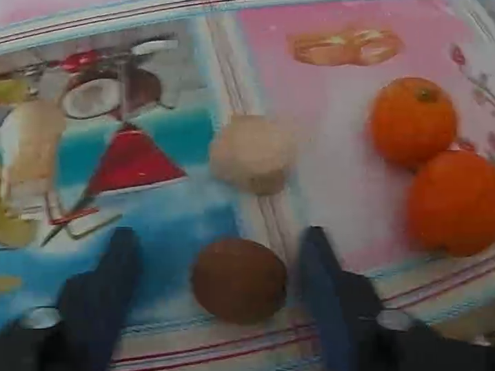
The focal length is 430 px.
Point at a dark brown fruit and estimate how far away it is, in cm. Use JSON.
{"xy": [238, 277], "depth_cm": 10.2}
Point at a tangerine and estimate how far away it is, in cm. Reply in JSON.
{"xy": [456, 209], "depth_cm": 10.4}
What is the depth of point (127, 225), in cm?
13.1
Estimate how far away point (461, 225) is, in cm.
10.3
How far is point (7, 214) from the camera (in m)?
0.132
